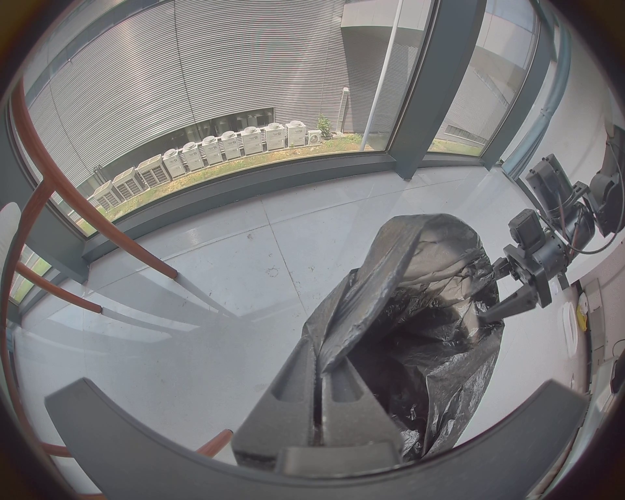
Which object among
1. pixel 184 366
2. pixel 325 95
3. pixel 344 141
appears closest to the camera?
pixel 184 366

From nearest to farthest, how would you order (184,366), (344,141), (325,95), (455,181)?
1. (184,366)
2. (325,95)
3. (344,141)
4. (455,181)

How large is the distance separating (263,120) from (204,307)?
1.866 feet

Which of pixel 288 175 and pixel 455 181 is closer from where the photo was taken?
pixel 288 175

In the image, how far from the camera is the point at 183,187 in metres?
0.484

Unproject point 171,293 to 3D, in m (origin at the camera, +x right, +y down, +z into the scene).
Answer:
(-0.379, 0.116, 0.368)

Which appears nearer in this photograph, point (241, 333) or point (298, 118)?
point (241, 333)

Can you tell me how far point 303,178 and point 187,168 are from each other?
407 millimetres

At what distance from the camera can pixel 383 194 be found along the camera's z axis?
62.4cm

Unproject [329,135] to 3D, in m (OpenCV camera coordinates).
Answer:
(0.067, -0.437, 0.569)

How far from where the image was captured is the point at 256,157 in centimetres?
53.1

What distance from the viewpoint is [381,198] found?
61.3 centimetres

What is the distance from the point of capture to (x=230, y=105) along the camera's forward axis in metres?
0.364

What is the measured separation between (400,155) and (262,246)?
0.712m

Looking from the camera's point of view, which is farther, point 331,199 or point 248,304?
point 331,199

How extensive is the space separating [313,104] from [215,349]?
2.487ft

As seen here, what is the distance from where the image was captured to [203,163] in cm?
46.2

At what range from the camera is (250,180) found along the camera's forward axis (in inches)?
20.55

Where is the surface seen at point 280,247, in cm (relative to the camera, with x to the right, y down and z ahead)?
(-8.7, -0.8, 46.8)

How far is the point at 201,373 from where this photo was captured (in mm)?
288

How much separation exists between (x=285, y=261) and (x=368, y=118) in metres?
0.645

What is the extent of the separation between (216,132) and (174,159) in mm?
159

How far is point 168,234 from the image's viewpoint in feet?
1.486
